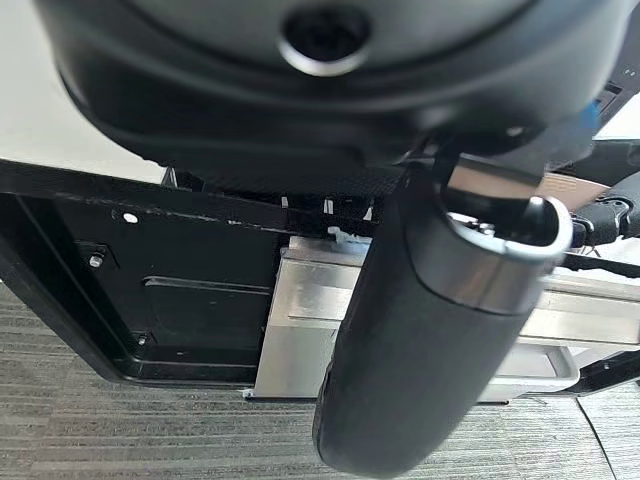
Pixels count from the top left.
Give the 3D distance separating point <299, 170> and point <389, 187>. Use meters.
Approx. 0.03 m.
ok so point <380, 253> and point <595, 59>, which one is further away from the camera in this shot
Point <380, 253>.
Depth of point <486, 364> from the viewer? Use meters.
Approx. 0.07 m.
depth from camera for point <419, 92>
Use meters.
Approx. 0.05 m.
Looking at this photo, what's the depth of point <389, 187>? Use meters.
Approx. 0.08 m.
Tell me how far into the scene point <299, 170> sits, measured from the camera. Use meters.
Approx. 0.06 m.
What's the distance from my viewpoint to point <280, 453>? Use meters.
Approx. 0.57 m.
